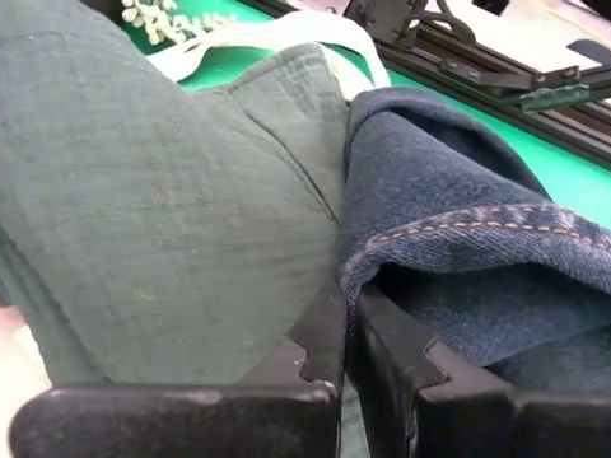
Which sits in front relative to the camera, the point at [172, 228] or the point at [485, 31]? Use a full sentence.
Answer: Comparing the point at [172, 228] with the point at [485, 31], the nearer to the camera is the point at [172, 228].
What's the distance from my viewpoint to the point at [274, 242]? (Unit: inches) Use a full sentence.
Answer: The distance from the camera to the point at [274, 242] comes out to 5 in.
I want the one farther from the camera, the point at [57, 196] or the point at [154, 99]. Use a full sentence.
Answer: Depth comparison of the point at [57, 196] and the point at [154, 99]: the farther is the point at [154, 99].
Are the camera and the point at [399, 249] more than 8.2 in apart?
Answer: no
